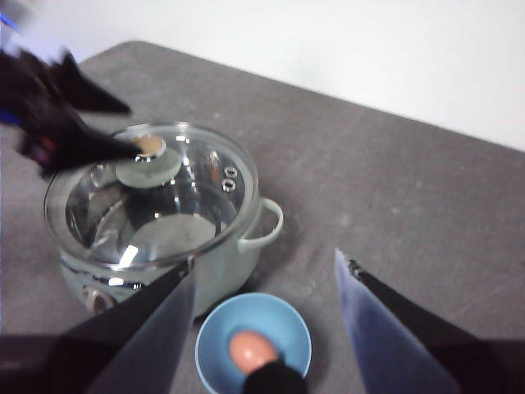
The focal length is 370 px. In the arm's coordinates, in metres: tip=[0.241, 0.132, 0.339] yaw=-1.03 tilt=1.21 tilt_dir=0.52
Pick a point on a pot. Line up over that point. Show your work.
Pot: pixel (183, 204)
Spot straight below the gripper: below the picture
Offset right in the picture ≈ -0.109 m
Offset up in the picture ≈ 0.312 m
Picture right, in the arm's axes = (cos(yaw), sin(yaw)) = (cos(-1.03), sin(-1.03)) = (0.515, -0.857)
Picture up, in the arm's axes = (-sin(yaw), cos(yaw)) = (0.857, 0.515)
Move = offset right * picture right + offset up * picture up = -0.109 * (0.515, -0.857) + 0.312 * (0.857, 0.515) = (0.211, 0.254) m
Goal = tip + move = (0.241, 0.132) + (0.211, 0.254) = (0.452, 0.386) m
Distance to move = sqrt(0.211^2 + 0.254^2) = 0.330 m
Already lined up (within 0.02 m)? 0.330 >= 0.02, so no
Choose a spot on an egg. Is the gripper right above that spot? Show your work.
Egg: pixel (252, 350)
Spot straight below the gripper: below the picture
Offset right in the picture ≈ 0.001 m
Offset up in the picture ≈ 0.103 m
Picture right, in the arm's axes = (cos(yaw), sin(yaw)) = (cos(-1.03), sin(-1.03)) = (0.515, -0.857)
Picture up, in the arm's axes = (-sin(yaw), cos(yaw)) = (0.857, 0.515)
Move = offset right * picture right + offset up * picture up = 0.001 * (0.515, -0.857) + 0.103 * (0.857, 0.515) = (0.089, 0.052) m
Goal = tip + move = (0.241, 0.132) + (0.089, 0.052) = (0.330, 0.184) m
Distance to move = sqrt(0.089^2 + 0.052^2) = 0.103 m
Lined up (within 0.02 m)? 0.103 >= 0.02, so no
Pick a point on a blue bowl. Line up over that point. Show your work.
Blue bowl: pixel (261, 312)
Spot straight below the gripper: below the picture
Offset right in the picture ≈ 0.009 m
Offset up in the picture ≈ 0.150 m
Picture right, in the arm's axes = (cos(yaw), sin(yaw)) = (cos(-1.03), sin(-1.03)) = (0.515, -0.857)
Picture up, in the arm's axes = (-sin(yaw), cos(yaw)) = (0.857, 0.515)
Move = offset right * picture right + offset up * picture up = 0.009 * (0.515, -0.857) + 0.150 * (0.857, 0.515) = (0.133, 0.070) m
Goal = tip + move = (0.241, 0.132) + (0.133, 0.070) = (0.374, 0.202) m
Distance to move = sqrt(0.133^2 + 0.070^2) = 0.150 m
Already lined up (within 0.02 m)? 0.150 >= 0.02, so no
